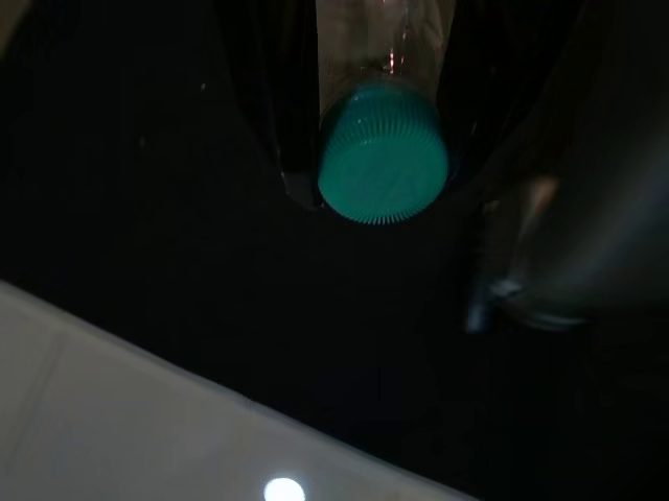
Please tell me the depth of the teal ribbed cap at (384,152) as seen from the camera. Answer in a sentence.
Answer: Its depth is about 0.083 meters.
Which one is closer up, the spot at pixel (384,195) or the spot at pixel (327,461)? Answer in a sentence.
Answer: The spot at pixel (384,195) sits closer.
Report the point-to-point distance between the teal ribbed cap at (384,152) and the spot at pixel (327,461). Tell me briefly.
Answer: Around 0.542 meters.
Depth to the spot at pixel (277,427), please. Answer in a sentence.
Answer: That's 0.561 meters.
